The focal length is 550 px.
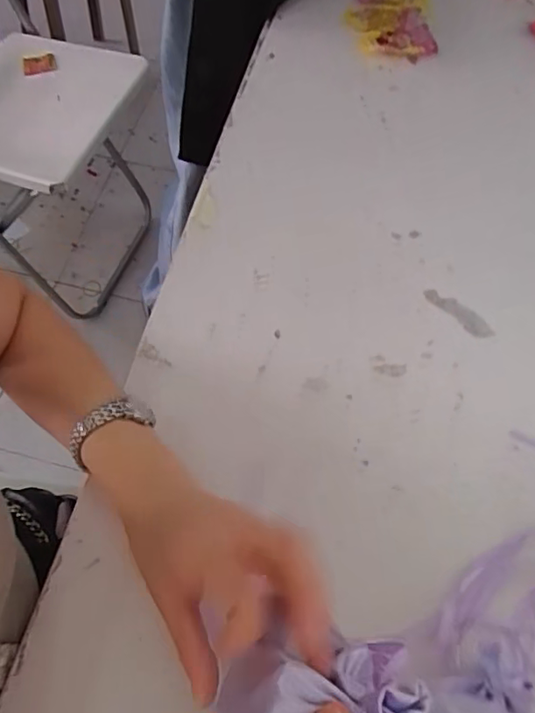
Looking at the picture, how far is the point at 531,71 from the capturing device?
700mm

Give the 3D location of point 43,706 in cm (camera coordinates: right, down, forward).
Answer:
(-14.2, 22.3, 31.9)

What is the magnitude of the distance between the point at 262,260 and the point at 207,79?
35.4 cm

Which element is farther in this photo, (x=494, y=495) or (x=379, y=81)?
(x=379, y=81)

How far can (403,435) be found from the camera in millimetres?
447

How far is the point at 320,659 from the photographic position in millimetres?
240

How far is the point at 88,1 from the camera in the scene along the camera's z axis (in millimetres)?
1949

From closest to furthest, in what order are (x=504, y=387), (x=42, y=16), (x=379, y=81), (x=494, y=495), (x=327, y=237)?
(x=494, y=495) < (x=504, y=387) < (x=327, y=237) < (x=379, y=81) < (x=42, y=16)

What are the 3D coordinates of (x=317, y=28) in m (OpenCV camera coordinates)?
(0.055, -0.388, 0.711)

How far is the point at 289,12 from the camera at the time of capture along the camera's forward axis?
71.0 centimetres

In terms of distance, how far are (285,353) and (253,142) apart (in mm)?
264

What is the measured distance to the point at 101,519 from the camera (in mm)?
381

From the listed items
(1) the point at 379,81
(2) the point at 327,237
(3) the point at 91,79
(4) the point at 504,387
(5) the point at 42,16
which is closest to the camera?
(4) the point at 504,387

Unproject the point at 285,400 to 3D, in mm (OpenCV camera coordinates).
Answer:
(13, 37, 452)

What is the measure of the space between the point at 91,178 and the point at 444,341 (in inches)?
52.01

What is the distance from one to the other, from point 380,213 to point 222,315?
19.1 cm

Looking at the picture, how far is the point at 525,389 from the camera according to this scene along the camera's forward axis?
478 mm

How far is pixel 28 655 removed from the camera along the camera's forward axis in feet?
1.089

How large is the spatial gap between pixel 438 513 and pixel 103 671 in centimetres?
26.1

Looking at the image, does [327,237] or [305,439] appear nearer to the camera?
[305,439]

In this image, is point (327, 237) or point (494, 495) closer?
point (494, 495)

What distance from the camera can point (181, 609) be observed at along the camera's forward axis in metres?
0.276

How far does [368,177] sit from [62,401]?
0.395 metres
